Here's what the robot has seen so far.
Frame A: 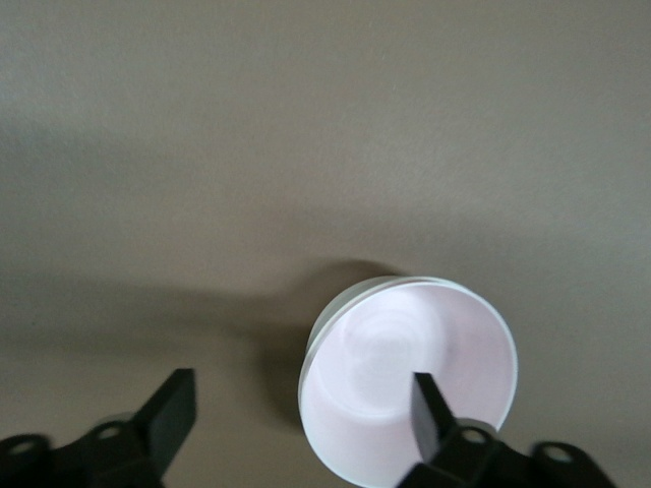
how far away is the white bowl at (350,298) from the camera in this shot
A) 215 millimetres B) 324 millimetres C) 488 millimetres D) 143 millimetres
A)
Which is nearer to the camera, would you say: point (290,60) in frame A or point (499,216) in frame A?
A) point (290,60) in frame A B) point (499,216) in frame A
A)
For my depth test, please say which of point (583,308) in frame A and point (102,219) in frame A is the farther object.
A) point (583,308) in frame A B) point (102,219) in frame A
A)
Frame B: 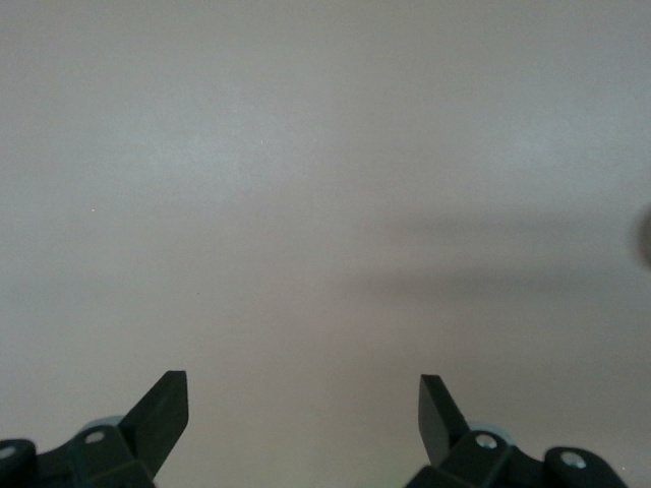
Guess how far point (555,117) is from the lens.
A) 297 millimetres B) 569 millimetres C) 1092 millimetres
B)
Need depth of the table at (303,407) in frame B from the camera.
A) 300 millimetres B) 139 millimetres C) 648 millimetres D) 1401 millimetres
C)
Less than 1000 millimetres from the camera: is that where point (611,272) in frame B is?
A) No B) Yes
B)
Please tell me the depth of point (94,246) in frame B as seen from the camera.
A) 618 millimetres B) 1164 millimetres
A)
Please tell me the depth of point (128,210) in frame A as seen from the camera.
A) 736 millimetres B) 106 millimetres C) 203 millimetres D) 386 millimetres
C)
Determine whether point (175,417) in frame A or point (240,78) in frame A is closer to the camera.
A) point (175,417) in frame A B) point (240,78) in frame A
A)
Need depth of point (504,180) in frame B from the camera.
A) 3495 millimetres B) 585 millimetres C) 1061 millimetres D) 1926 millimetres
B)
